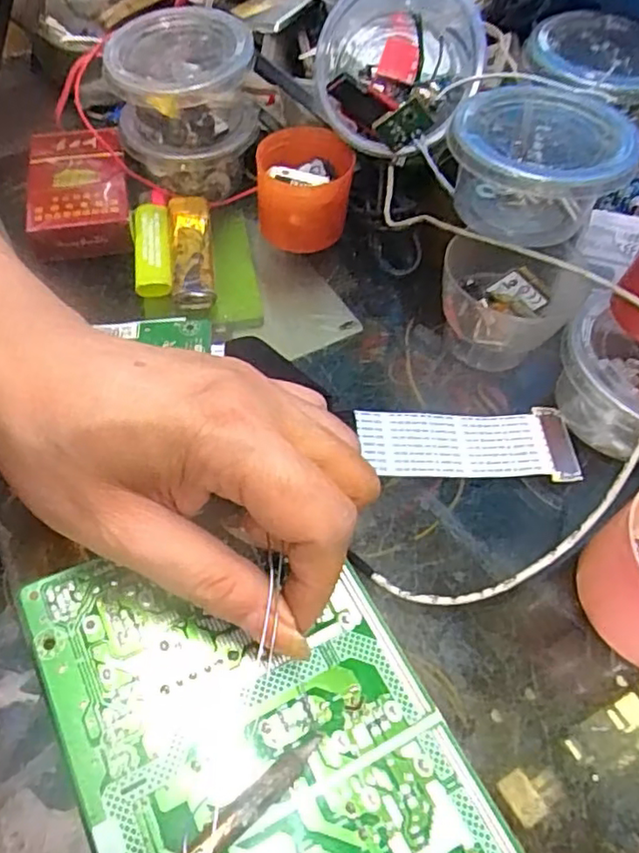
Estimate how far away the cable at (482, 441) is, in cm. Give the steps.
Edges: (360, 445), (573, 445)
True size ≈ 9.8 cm
Apparent size = 573 − 360 = 213 px
Focal length ≈ 630 px
Depth = focal length × true size ÷ apparent size = 630 × 9.8 ÷ 213 = 29.0 cm
